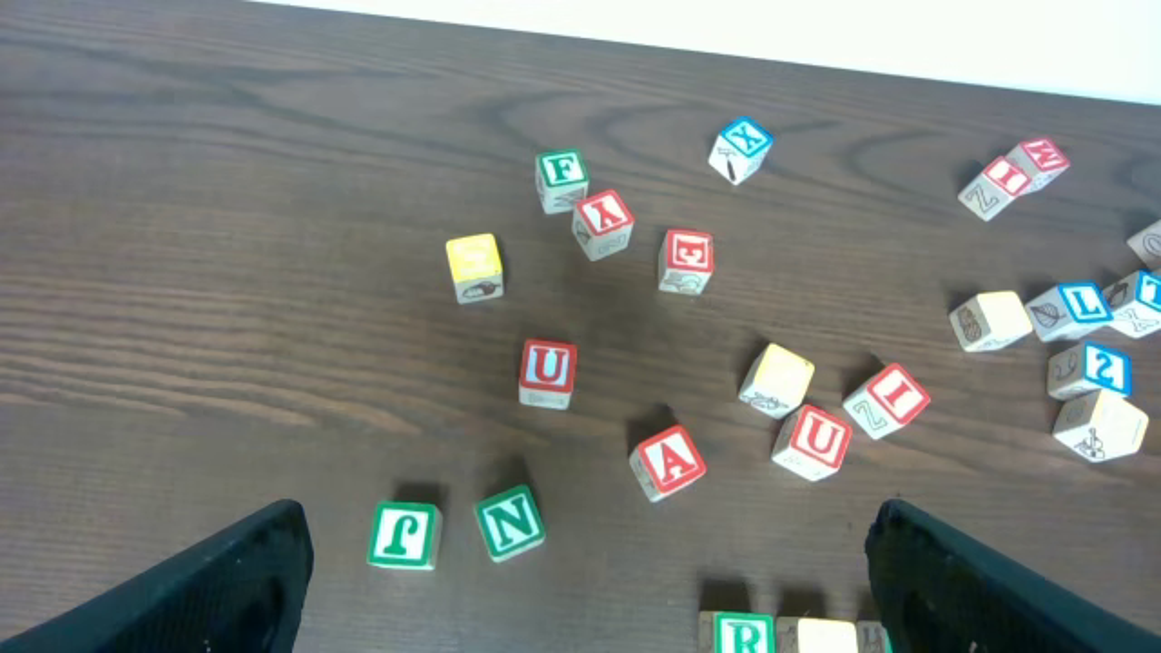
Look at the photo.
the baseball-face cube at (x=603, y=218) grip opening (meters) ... 0.04
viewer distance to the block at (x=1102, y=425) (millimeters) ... 353
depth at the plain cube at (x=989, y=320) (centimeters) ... 38
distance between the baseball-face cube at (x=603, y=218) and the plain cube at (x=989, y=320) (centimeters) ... 26
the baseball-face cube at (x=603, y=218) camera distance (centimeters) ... 38
